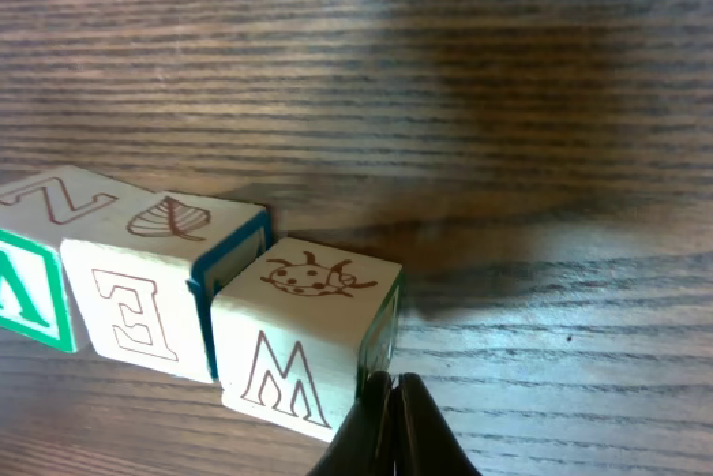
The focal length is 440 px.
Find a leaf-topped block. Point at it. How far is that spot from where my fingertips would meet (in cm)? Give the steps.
Where the fingertips would meet: at (391, 396), depth ~ 9.5 cm
Leaf-topped block: at (153, 262), depth ~ 8.2 cm
Forward = object depth - fingertip depth = 8.2 - 9.5 = -1.3 cm
Right of the fingertips ~ -4.5 cm
Down from the fingertips ~ -3.0 cm
Total distance = sqrt(forward**2 + right**2 + down**2) = sqrt((-1.3)**2 + (-4.5)**2 + (-3.0)**2) = 5.6 cm
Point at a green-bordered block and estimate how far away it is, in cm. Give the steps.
Position in the image: (40, 209)
Edge pixels: (1, 325), (67, 166)
Size in the image = sqrt((67 - 1)**2 + (325 - 166)**2) = 172 px
True size ~ 4.1 cm
Distance from the camera = focal length * true size / size in the image = 440 * 4.1 / 172 = 10.5 cm
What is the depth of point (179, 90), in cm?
9.9
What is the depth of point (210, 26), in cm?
9.1
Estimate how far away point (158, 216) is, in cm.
9.8
